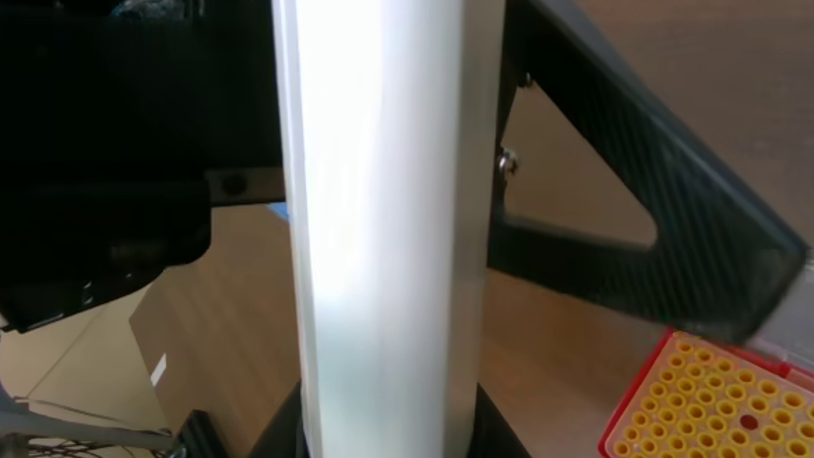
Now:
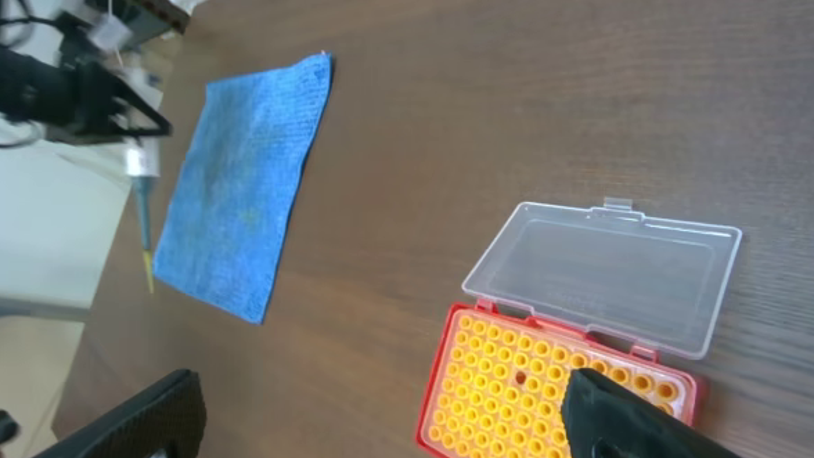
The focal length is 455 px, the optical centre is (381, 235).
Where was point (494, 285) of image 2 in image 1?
hidden
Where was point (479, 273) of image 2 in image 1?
hidden
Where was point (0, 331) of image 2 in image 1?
hidden
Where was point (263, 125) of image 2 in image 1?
hidden
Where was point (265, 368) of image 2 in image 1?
hidden
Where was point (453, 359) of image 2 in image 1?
[660, 379]
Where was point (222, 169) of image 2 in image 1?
hidden
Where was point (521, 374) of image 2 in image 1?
[752, 418]
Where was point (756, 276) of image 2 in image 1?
out of view
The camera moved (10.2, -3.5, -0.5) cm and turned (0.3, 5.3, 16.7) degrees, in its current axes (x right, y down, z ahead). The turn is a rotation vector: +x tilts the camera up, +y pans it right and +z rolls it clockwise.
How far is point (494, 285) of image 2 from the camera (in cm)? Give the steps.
Same point in image 1: hidden, so can't triangulate
Depth ≈ 31.3 cm
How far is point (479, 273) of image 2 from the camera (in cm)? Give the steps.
Same point in image 1: hidden, so can't triangulate
Depth ≈ 32.4 cm
